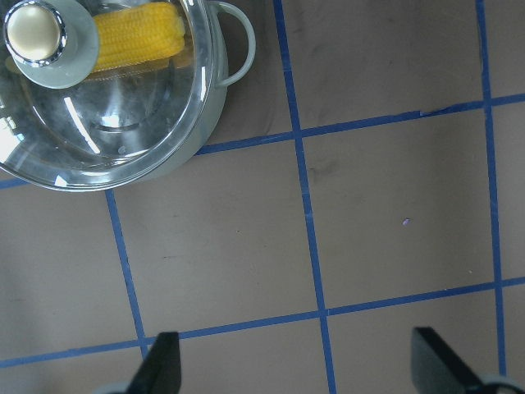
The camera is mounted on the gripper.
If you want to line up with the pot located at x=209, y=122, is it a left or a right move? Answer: left
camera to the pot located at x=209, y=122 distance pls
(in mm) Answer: 409
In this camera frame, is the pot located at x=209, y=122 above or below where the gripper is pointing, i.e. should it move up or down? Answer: up
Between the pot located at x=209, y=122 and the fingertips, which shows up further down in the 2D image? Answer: the fingertips
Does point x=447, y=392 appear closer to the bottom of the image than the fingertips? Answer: yes
